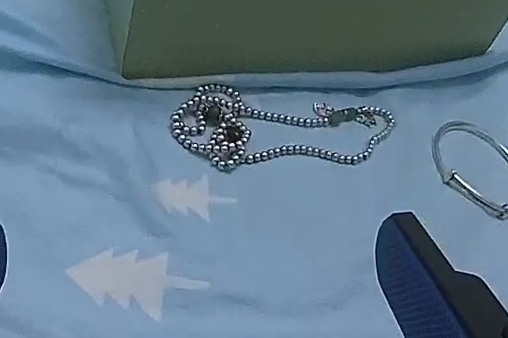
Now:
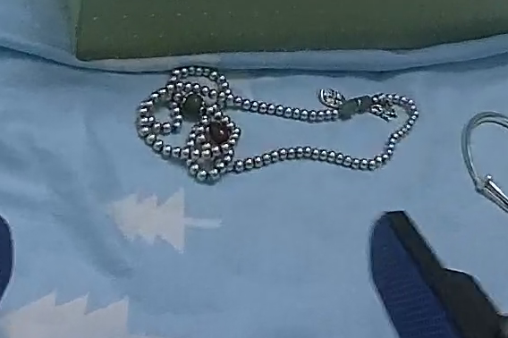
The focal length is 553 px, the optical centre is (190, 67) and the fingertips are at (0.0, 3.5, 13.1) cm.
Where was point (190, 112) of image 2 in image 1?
[211, 119]
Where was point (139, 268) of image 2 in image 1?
[176, 231]
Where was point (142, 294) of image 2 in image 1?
[177, 250]
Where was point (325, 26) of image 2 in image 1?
[318, 52]
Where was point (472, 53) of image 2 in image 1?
[445, 72]
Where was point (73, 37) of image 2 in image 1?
[120, 61]
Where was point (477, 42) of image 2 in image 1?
[449, 64]
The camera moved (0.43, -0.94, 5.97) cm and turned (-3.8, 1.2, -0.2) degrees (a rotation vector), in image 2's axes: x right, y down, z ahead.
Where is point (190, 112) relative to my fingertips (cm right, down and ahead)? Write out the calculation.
In image 1: (211, 119)
Lens distortion: small
Corrected for the turn = (211, 119) rotated by (3.8, -1.2, 0.2) degrees = (199, 82)
Parallax in y = 82 - 112 = -30 px
Pixels from centre = 82 - 67 = 15 px
Depth = (focal length × move down - pixels from centre × move ahead) / parallax = (553 × (-0.94) - 15 × 5.97) / (-30) = (-519.82 - 89.55) / (-30) = -609.37 / (-30) = 20.3 cm
Right of the camera = (x - centre x) × depth / focal length = (190 - 190) × 20.3 / 553 = 0.0 cm
Down from the camera = (y - centre y) × depth / focal length = (112 - 67) × 20.3 / 553 = 1.7 cm
Offset = (right, down, depth) - fingertips = (0.0, 1.7, 20.3) - (0.0, 3.5, 13.1) = (0.0, -1.8, 7.2) cm
Is that point where the fingertips would close? no
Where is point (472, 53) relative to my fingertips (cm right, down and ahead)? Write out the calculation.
In image 1: (445, 72)
Lens distortion: too large to triangulate
Depth ≈ 25.1 cm
Right of the camera ≈ 14.1 cm
Down from the camera ≈ -0.7 cm
Offset = (right, down, depth) - fingertips = (14.1, -0.7, 25.1) - (0.0, 3.5, 13.1) = (14.1, -4.2, 12.0) cm
Is that point where the fingertips would close? no
